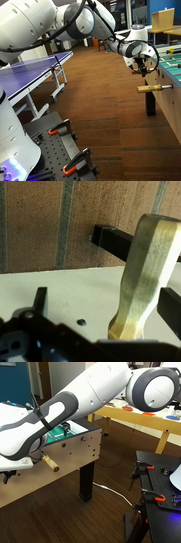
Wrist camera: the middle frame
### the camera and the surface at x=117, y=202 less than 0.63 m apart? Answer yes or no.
no

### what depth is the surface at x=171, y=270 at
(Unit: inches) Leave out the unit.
6.7

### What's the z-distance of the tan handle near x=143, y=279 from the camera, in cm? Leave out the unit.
17.0

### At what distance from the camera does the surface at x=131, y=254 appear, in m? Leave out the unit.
0.175

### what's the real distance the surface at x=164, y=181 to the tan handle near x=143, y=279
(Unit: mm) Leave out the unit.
1302

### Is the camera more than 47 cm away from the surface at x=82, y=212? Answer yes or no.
yes

